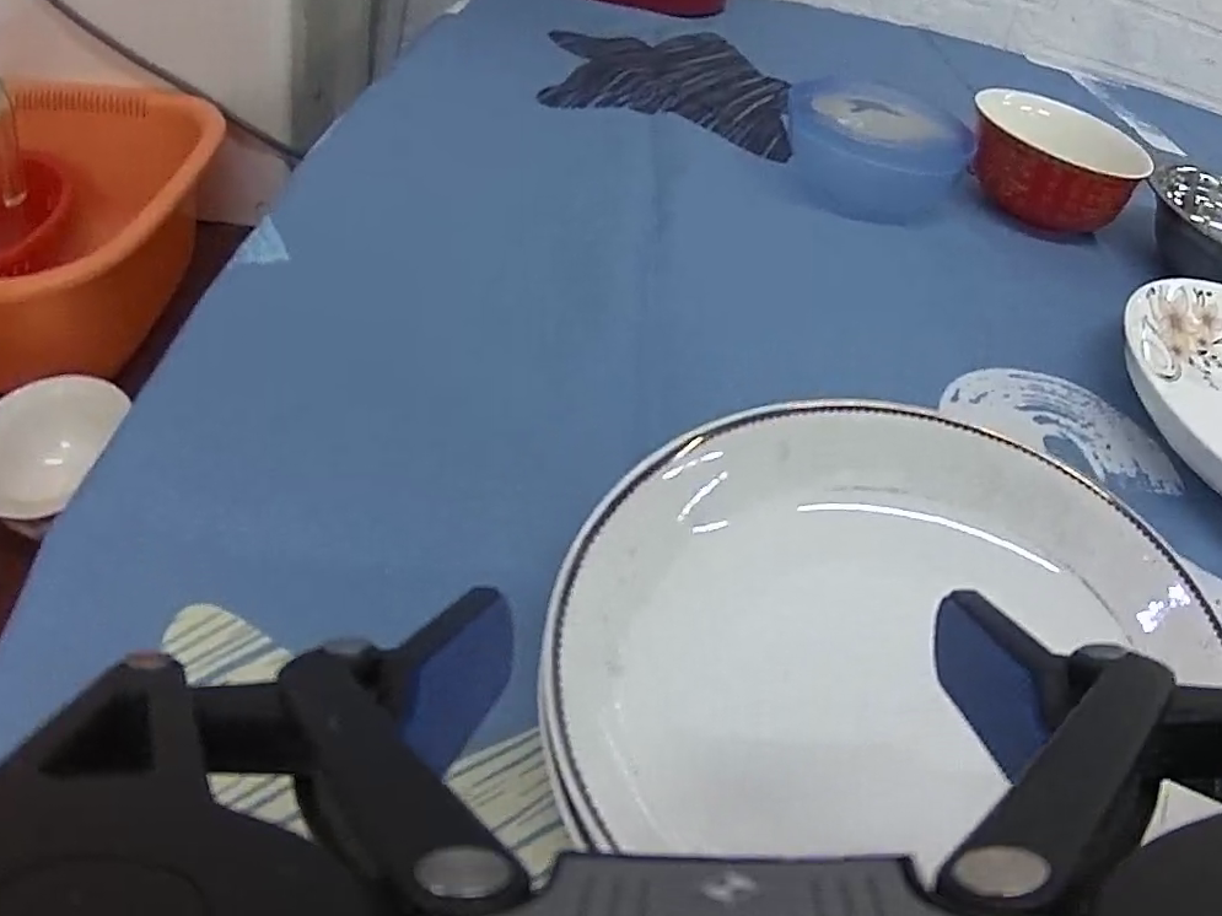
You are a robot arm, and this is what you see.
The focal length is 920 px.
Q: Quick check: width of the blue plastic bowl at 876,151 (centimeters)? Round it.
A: 9
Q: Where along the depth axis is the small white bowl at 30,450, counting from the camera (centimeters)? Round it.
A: 40
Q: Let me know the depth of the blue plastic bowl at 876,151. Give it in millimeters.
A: 422
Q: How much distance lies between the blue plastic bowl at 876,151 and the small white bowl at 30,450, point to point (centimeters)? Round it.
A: 48
